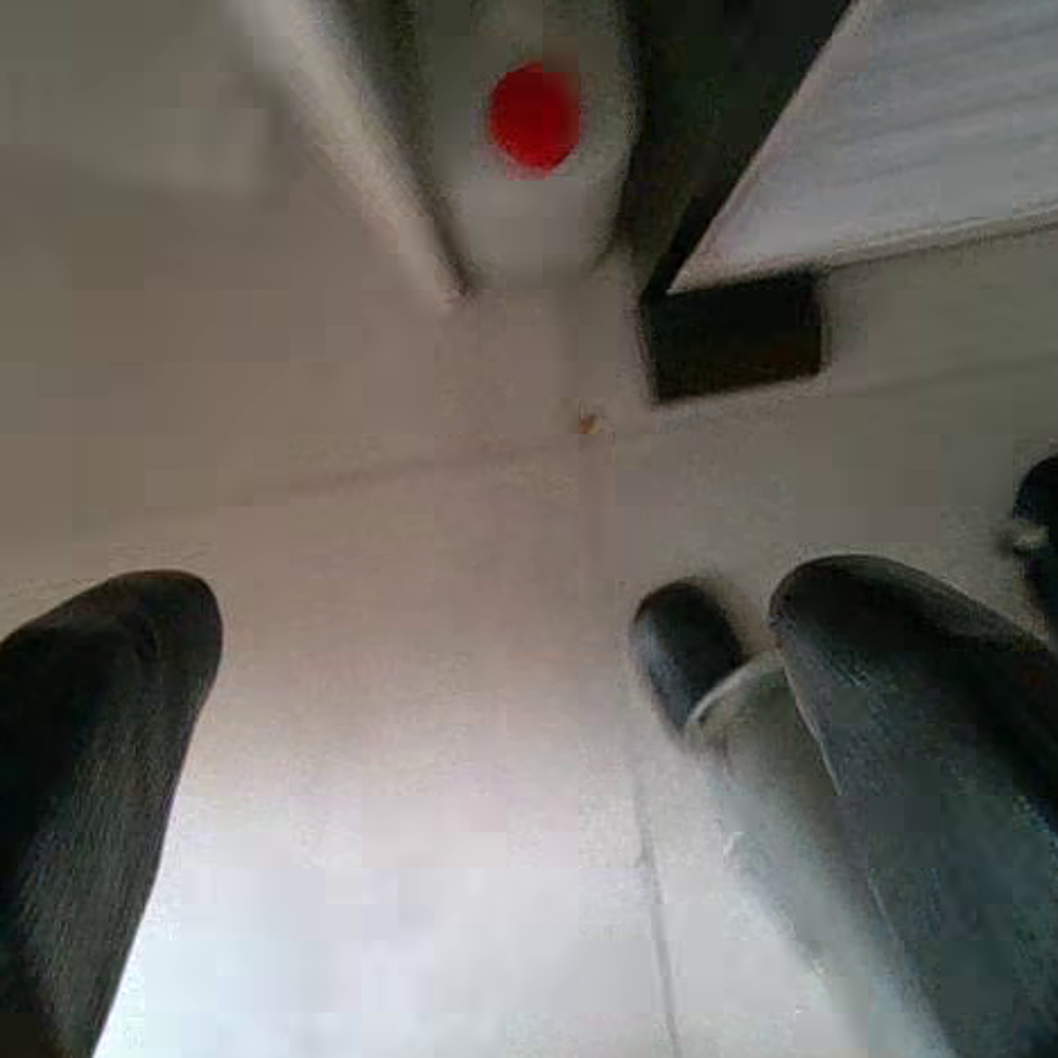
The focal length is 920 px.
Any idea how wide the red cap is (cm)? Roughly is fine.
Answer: 4 centimetres
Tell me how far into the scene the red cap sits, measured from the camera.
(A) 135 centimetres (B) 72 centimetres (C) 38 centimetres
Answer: C
